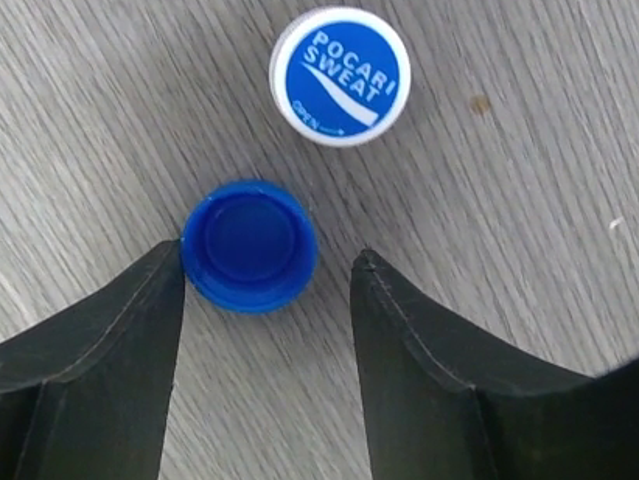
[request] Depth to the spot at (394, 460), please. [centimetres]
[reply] 10.0 centimetres.
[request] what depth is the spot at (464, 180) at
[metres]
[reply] 0.152 metres.
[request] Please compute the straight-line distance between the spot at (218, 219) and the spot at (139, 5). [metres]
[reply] 0.052 metres.
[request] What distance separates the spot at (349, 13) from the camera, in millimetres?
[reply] 122 millimetres.
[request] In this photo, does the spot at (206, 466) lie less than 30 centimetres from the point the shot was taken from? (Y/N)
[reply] Y.
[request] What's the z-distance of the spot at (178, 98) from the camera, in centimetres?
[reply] 13.8 centimetres.
